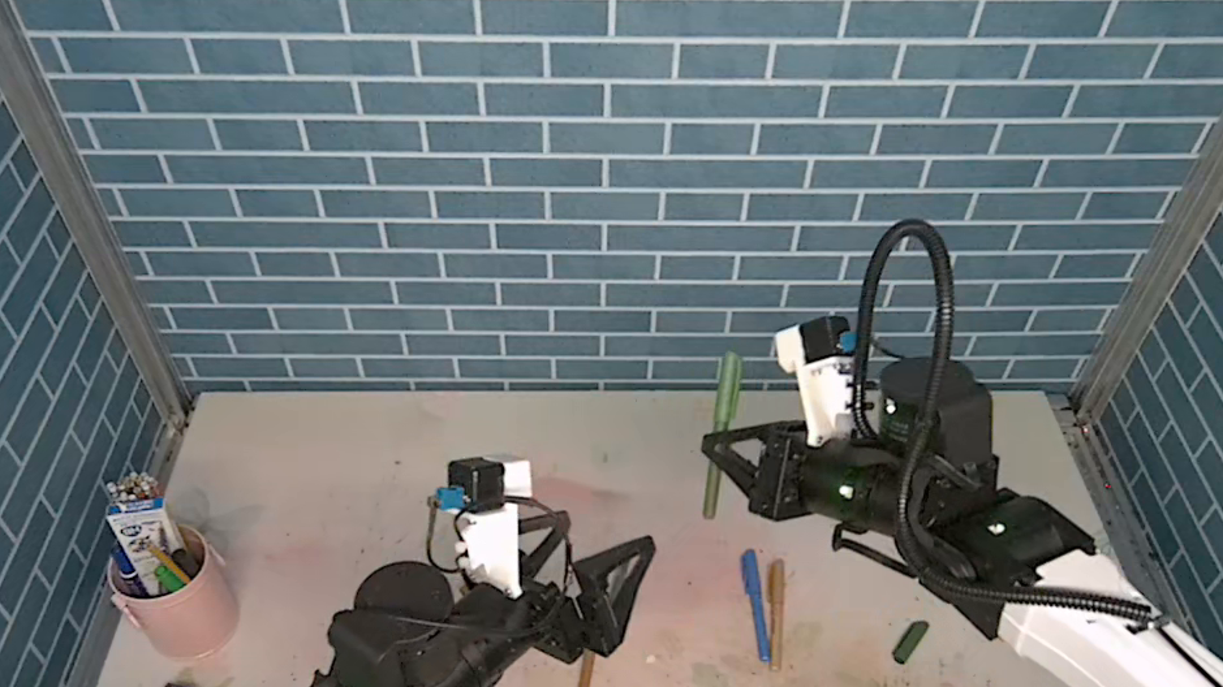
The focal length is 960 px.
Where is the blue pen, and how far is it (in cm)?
(749, 566), 106.8 cm
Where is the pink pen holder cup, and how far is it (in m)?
(196, 621), 0.951 m
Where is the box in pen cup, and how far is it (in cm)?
(146, 539), 89.4 cm
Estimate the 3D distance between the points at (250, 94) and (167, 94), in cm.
8.1
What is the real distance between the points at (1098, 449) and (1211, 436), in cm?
21.8
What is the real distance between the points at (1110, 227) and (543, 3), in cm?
67.4
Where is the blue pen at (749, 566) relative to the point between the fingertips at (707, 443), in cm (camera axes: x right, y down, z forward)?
8.0, 12.4, 29.6
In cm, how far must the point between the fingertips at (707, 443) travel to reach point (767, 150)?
39.9
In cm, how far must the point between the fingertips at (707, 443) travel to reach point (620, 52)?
41.3
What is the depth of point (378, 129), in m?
0.98
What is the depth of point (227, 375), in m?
1.25
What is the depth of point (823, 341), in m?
0.68
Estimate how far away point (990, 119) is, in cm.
97.5
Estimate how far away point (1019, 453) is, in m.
1.21
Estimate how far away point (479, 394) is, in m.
1.25
